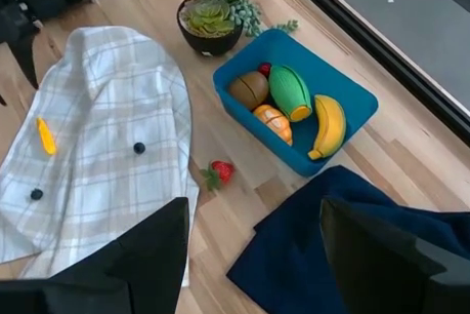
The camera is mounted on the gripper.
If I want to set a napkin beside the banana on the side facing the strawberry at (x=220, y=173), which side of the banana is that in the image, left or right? left
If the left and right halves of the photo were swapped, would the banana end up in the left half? yes
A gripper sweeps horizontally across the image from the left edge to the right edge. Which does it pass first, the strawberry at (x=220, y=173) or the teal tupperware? the strawberry
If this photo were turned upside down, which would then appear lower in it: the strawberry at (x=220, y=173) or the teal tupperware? the teal tupperware
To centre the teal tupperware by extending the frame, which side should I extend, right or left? right
